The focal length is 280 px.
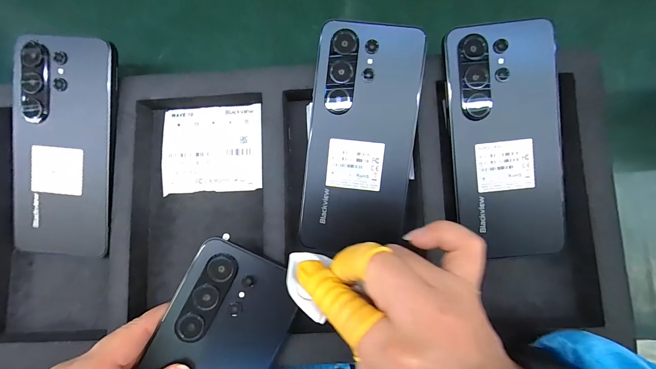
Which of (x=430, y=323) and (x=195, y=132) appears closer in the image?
(x=430, y=323)

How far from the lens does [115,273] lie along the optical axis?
212 millimetres

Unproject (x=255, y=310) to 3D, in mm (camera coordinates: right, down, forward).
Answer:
(-49, 85, 192)

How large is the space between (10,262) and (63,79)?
155 millimetres

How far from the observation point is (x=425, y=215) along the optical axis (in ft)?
0.67

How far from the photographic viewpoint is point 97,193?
0.22 m

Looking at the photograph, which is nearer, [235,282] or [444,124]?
[235,282]

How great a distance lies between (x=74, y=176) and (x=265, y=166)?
0.15 m

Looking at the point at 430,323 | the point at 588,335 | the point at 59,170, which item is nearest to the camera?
the point at 430,323

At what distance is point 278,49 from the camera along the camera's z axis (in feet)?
0.87

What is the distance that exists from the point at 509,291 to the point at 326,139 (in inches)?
7.30

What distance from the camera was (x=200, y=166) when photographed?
236 mm

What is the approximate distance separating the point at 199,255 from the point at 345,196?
108mm

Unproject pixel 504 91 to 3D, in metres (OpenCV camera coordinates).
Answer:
(0.126, -0.067, 0.204)

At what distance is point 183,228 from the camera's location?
23.2cm

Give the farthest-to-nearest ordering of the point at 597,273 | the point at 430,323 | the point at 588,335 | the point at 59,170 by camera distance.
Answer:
1. the point at 59,170
2. the point at 597,273
3. the point at 588,335
4. the point at 430,323

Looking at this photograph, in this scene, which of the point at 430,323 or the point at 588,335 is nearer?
the point at 430,323

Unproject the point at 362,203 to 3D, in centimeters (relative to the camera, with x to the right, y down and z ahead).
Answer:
(2.6, 1.4, 21.3)

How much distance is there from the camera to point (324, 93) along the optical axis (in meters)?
0.21

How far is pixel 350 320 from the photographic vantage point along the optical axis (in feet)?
0.45

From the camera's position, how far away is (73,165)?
0.725 feet

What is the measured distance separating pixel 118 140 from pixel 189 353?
166 millimetres

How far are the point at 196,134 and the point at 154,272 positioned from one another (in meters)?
0.12
